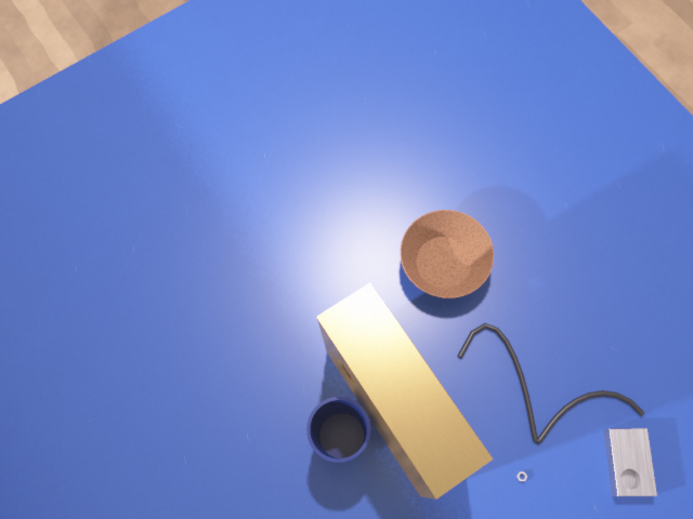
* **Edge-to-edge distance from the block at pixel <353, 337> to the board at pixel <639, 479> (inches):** 6.3
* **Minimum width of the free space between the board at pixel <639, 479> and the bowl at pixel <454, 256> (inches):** 8.3
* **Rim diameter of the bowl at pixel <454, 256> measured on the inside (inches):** 4.2
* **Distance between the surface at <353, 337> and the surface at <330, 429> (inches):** 7.5
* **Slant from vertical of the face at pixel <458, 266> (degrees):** 90
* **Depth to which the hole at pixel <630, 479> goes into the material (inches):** 0.5
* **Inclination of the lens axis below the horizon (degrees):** 71
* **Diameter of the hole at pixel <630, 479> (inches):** 0.8
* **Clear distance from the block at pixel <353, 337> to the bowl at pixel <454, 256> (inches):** 2.6
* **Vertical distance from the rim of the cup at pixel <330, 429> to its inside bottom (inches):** 3.8
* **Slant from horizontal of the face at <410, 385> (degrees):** 0
